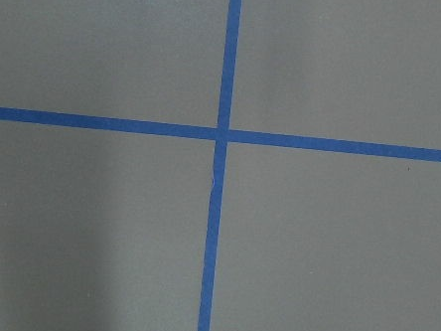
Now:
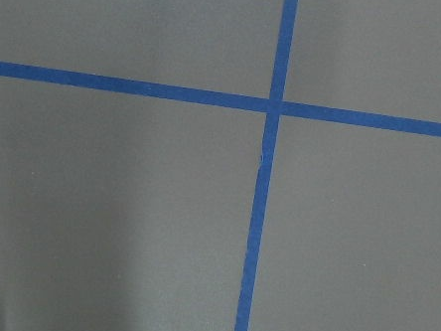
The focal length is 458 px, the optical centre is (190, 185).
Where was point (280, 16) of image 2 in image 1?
[223, 54]
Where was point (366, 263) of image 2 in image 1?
[312, 271]
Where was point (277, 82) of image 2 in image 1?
[223, 112]
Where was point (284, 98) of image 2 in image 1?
[230, 127]
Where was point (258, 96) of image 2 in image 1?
[207, 126]
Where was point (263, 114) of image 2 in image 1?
[212, 142]
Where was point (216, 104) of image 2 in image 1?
[169, 135]
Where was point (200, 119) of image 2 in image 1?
[156, 149]
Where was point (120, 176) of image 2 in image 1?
[86, 203]
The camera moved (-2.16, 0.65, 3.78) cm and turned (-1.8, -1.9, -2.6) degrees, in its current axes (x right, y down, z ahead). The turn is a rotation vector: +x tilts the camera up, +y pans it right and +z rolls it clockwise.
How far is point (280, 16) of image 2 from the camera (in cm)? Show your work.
Same point in image 1: (223, 54)
Lens distortion: small
Without the rotation = (223, 54) rotated by (1.8, 1.9, 2.6) degrees = (245, 40)
Shift in x = 245 - 280 = -35 px
Pixels from centre = 245 - 190 = 55 px
Depth = (focal length × move right - pixels from centre × move ahead) / shift = (458 × (-2.16) - 55 × 3.78) / (-35) = (-989.28 - 207.9) / (-35) = -1197.18 / (-35) = 34.2 cm
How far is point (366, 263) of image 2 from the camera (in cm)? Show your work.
Same point in image 1: (312, 271)
Lens distortion: small
Without the rotation = (312, 271) rotated by (1.8, 1.9, 2.6) degrees = (324, 263)
Shift in x = 324 - 366 = -42 px
Pixels from centre = 324 - 190 = 134 px
Depth = (focal length × move right - pixels from centre × move ahead) / shift = (458 × (-2.16) - 134 × 3.78) / (-42) = (-989.28 - 506.52) / (-42) = -1495.8 / (-42) = 35.6 cm
